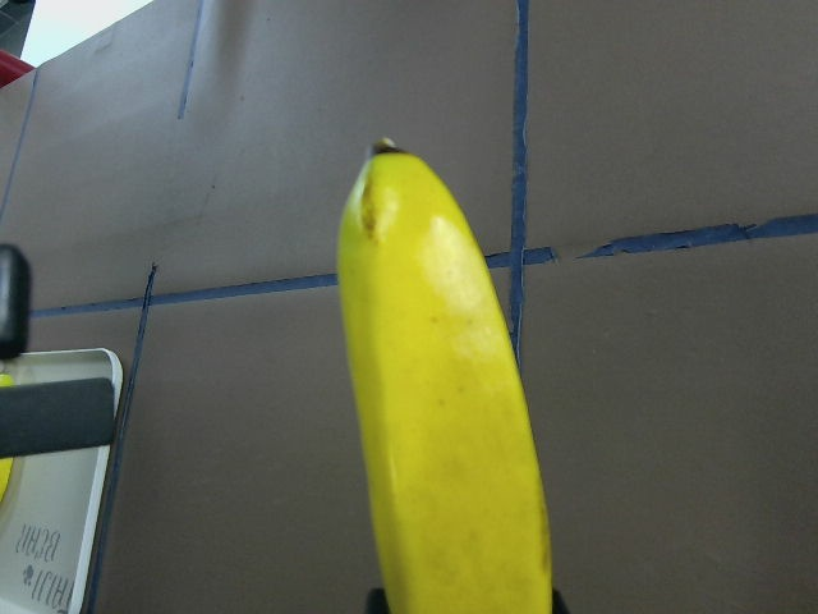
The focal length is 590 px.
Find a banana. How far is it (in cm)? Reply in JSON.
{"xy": [450, 454], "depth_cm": 11.7}
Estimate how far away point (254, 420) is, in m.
0.473
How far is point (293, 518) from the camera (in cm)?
42.9
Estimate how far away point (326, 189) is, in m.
0.493
